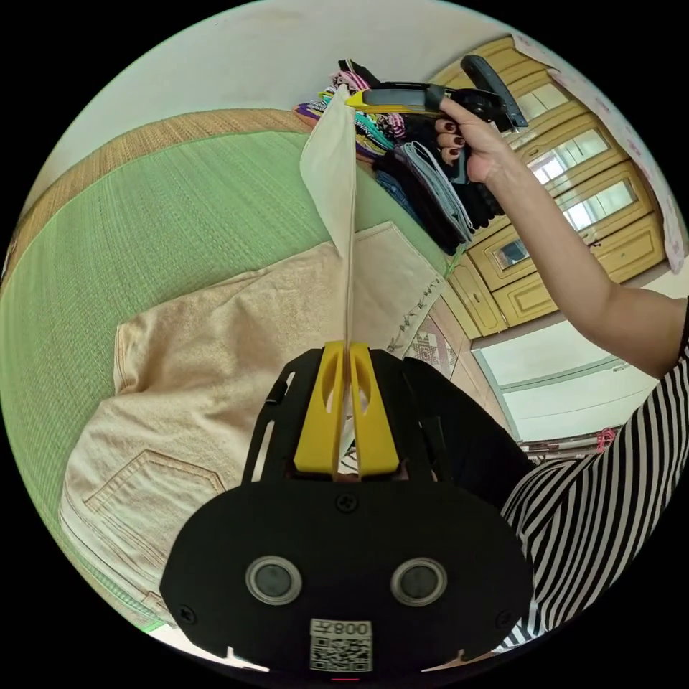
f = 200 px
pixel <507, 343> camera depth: 151 centimeters
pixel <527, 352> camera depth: 143 centimeters
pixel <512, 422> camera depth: 219 centimeters
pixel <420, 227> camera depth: 61 centimeters
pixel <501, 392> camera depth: 196 centimeters
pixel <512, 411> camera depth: 206 centimeters
